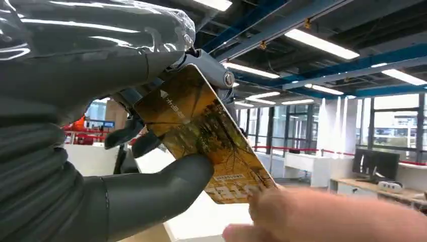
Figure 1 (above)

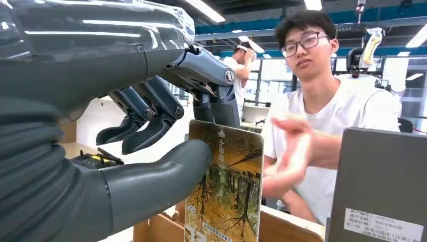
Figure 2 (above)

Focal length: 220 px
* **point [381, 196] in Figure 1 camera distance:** 1.78 metres
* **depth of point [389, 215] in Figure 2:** 0.22 metres
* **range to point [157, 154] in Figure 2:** 0.60 metres
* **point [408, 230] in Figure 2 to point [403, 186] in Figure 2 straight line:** 0.05 metres
